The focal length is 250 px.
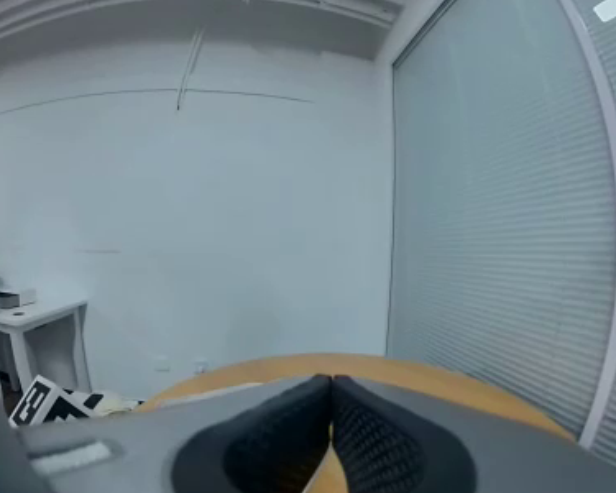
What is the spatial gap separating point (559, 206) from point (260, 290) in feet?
4.784

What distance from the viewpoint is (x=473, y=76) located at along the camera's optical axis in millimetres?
745

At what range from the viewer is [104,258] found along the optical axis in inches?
53.16

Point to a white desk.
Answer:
(38,319)

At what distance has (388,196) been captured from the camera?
139.7 centimetres

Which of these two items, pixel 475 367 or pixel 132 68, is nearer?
pixel 475 367

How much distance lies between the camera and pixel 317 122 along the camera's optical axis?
1602mm

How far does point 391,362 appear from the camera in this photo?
81.2cm

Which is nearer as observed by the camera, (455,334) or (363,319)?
(455,334)

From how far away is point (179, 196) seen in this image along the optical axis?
1.449 meters

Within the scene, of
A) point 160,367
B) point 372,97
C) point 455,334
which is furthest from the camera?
point 372,97

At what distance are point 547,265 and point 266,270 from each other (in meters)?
1.361

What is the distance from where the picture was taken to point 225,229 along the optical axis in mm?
1486

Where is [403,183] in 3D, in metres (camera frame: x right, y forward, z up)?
(0.519, 1.282, 0.353)

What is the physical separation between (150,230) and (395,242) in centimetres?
146.0

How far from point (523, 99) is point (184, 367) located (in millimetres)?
2090

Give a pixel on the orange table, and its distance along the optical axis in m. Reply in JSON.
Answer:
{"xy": [285, 372], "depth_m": 0.733}

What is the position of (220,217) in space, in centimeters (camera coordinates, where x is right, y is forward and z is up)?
(-53.1, 148.4, 17.6)

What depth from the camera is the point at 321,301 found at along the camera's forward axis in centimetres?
155.3
